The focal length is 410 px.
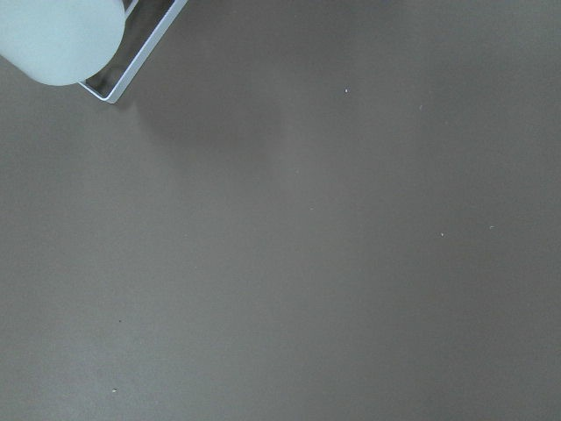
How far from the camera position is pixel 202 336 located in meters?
0.345

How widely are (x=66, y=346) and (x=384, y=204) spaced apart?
11.61 inches

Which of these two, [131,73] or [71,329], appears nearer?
[131,73]

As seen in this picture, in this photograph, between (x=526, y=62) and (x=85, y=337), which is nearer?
(x=526, y=62)

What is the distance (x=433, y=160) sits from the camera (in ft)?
1.061

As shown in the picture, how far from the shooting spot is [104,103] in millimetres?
329

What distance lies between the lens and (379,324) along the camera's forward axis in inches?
13.31

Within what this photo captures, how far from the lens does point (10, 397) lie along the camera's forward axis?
1.171 ft

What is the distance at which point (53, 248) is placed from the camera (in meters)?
0.342

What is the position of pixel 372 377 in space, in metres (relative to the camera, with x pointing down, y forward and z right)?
(0.138, 0.343, 0.077)

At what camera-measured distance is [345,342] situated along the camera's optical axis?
0.341 meters

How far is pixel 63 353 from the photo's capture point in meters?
0.351

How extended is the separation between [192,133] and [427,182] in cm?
19.2

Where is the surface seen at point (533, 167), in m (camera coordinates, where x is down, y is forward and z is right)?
(-0.036, 0.321, 0.199)

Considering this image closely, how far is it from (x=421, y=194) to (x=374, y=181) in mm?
39

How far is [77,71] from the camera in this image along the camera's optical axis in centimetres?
23.2

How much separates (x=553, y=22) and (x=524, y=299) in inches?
8.58

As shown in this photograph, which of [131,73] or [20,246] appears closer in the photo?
[131,73]

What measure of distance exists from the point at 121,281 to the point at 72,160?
0.107 metres

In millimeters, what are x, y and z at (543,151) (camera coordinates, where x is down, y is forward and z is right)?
(-48, 320, 207)

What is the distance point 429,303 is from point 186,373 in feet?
0.699
